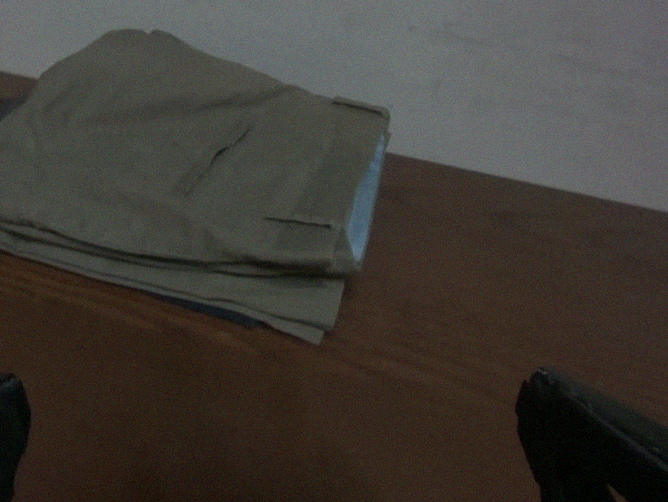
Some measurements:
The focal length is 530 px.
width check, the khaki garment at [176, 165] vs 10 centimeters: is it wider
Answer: Yep
